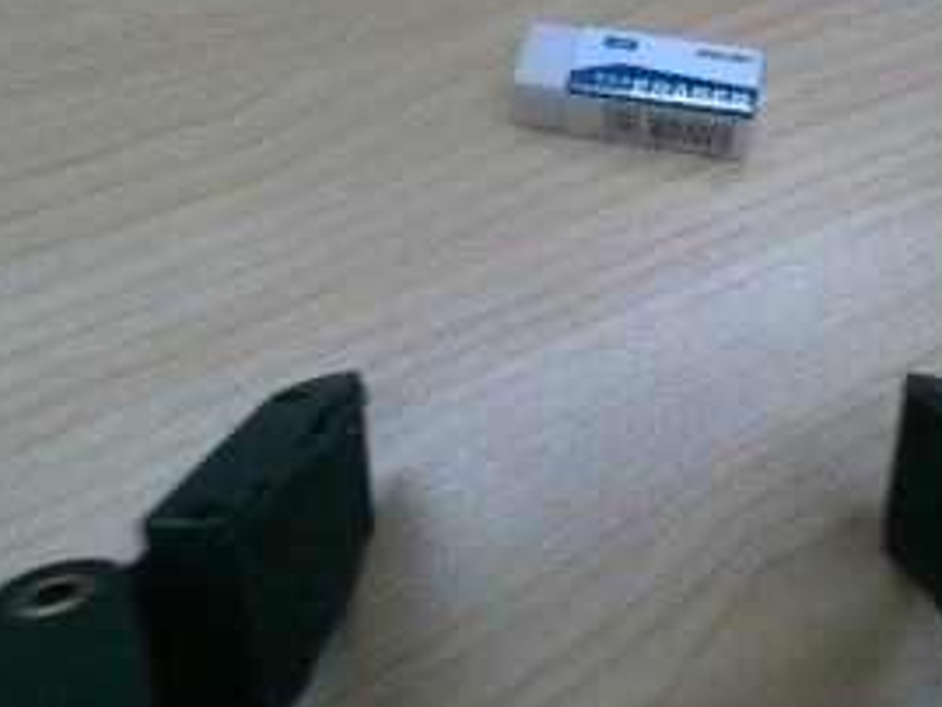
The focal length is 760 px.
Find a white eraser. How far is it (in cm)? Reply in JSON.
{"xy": [632, 89], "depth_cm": 13.0}
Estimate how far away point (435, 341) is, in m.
0.118
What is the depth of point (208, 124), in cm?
14.0
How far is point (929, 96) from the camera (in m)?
0.145
